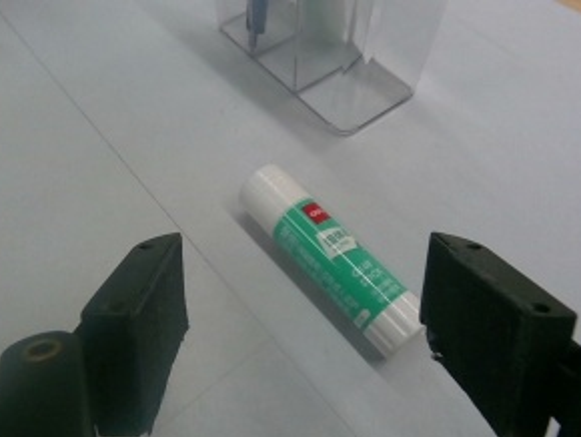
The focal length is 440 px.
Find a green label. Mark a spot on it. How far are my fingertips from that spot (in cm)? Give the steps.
Where the fingertips would meet: pixel (300, 265), depth: about 11.2 cm
Green label: pixel (359, 285), depth: about 16.9 cm
Ahead = object depth - fingertip depth = 16.9 - 11.2 = 5.7 cm
Right of the fingertips: about 2.8 cm
Down from the fingertips: about 1.1 cm
Distance = sqrt(ahead^2 + right^2 + down^2) = sqrt(5.7^2 + 2.8^2 + 1.1^2) = 6.4 cm
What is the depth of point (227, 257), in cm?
20.3
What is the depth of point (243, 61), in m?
0.27
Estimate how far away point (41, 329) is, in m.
0.19
